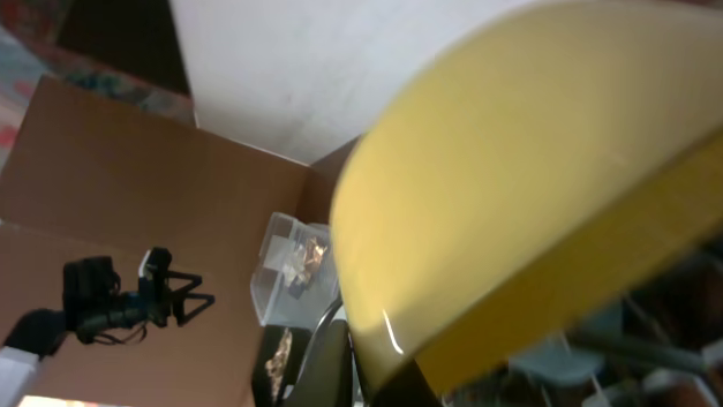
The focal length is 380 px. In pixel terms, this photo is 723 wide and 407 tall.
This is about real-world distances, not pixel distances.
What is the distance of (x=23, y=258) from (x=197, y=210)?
0.431 metres

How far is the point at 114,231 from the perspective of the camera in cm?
101.9

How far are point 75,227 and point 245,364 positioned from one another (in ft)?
2.007

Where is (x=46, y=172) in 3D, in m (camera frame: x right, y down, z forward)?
(-0.830, -0.082, 0.968)

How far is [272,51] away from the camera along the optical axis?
22.17 inches

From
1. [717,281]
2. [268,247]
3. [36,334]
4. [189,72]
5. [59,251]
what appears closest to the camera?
[717,281]

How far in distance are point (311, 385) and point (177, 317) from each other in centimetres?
74.2

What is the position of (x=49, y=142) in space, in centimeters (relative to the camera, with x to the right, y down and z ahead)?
(-82.7, -16.2, 97.1)

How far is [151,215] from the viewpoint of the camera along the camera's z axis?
1053mm

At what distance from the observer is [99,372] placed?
0.997m

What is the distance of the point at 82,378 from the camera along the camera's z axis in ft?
3.228

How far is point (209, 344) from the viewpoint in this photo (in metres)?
1.095

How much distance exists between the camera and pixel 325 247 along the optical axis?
0.642 meters

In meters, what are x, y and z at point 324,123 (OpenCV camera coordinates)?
(-0.082, -0.176, 0.826)

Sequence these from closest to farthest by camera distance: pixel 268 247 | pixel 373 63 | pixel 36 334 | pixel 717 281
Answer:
pixel 717 281 → pixel 373 63 → pixel 36 334 → pixel 268 247

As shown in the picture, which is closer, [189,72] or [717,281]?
[717,281]

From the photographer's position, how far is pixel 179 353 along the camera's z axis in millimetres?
1065

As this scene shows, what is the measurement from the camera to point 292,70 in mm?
610

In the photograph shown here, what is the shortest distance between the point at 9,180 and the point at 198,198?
45.1 centimetres

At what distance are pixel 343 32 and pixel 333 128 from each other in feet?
1.235

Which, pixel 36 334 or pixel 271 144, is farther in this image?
pixel 271 144

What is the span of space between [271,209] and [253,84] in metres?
0.539

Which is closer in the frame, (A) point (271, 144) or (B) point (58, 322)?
(B) point (58, 322)
